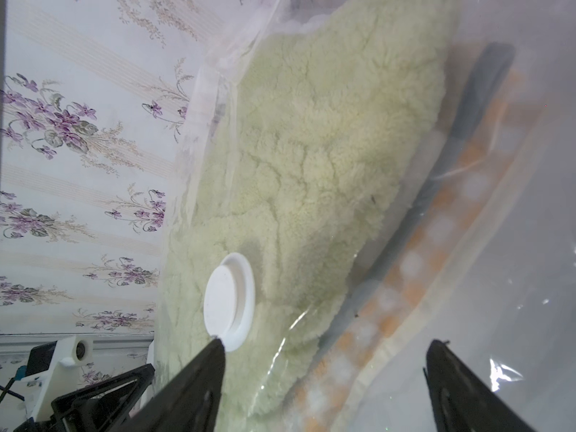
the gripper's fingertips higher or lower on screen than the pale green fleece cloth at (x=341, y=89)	Lower.
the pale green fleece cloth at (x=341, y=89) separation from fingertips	4.7 in.
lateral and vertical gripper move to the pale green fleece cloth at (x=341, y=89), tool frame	0.4 in right, then 3.4 in up.
